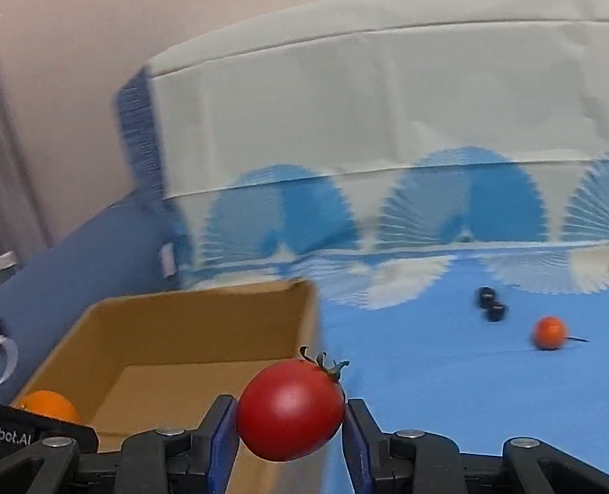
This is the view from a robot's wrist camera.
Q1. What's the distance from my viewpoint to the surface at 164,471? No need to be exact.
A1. 8 centimetres.

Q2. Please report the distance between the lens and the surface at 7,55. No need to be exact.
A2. 107 centimetres.

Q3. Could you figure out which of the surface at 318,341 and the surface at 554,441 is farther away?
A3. The surface at 318,341.

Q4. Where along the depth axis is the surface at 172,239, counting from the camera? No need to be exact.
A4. 90 centimetres.

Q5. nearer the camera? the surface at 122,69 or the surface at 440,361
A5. The surface at 440,361.

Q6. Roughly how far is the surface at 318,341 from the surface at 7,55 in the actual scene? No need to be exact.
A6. 108 centimetres.

